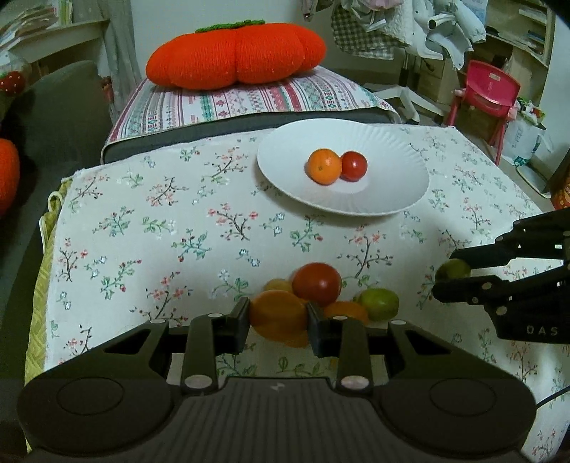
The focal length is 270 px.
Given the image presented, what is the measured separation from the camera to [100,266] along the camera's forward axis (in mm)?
235

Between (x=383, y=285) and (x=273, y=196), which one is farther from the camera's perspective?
(x=273, y=196)

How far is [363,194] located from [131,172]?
0.30 m

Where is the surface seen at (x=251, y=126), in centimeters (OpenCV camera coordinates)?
(-4.2, -19.1, 40.4)

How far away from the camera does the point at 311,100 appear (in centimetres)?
41.4

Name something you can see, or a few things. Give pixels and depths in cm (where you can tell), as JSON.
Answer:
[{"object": "white plate", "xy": [392, 185], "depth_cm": 29.6}, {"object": "striped cushion", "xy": [249, 103], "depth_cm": 39.3}, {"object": "pink chair", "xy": [488, 93]}, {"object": "orange fruit", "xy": [278, 315], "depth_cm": 14.0}, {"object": "red tomato", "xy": [316, 284], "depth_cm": 20.0}, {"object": "green fruit", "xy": [379, 303], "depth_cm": 19.6}]

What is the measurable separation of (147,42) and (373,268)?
1956mm

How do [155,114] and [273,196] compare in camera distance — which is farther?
[155,114]

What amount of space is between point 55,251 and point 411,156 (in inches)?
18.23

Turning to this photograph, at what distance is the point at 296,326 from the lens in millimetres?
138

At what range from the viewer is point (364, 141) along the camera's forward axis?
0.35 m

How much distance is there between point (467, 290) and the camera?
14.0 cm

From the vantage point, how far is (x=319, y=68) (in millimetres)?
538

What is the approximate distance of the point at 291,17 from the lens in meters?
1.32

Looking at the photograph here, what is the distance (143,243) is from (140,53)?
6.016 feet

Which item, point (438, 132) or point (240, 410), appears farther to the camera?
point (438, 132)

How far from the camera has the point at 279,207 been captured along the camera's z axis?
291 millimetres

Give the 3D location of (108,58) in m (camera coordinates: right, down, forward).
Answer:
(-1.075, -1.175, 1.115)
